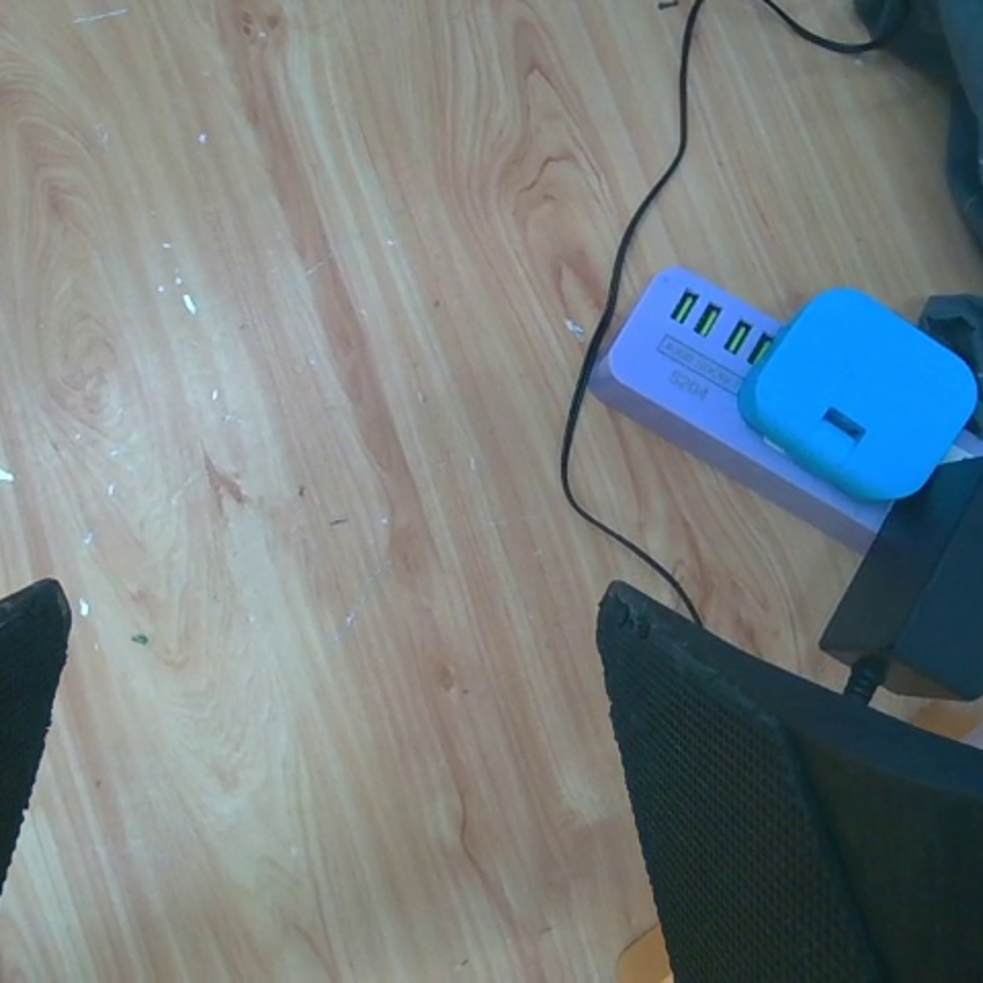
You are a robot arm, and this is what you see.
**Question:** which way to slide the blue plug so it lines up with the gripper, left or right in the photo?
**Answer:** left

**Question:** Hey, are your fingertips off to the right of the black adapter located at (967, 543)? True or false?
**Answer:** false

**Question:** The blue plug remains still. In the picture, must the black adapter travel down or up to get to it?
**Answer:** up

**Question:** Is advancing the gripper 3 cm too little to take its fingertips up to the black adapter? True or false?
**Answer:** true

